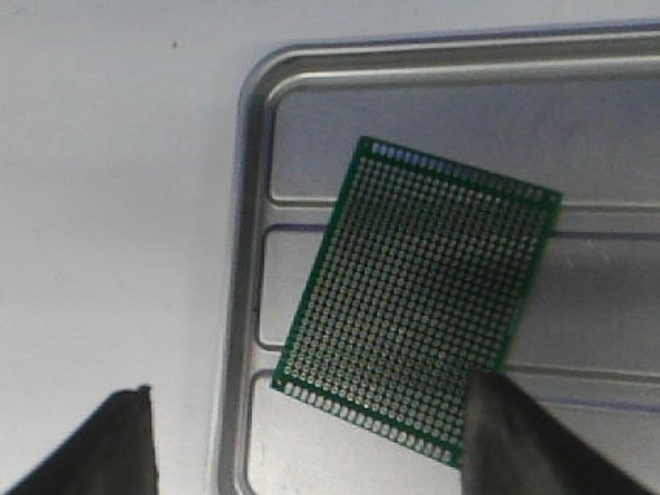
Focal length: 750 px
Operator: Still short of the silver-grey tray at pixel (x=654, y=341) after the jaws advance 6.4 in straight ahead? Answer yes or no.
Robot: No.
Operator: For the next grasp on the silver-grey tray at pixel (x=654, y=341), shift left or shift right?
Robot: Right.
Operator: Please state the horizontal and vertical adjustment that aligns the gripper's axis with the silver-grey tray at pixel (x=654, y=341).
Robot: Right 3.6 in, down 1.0 in.
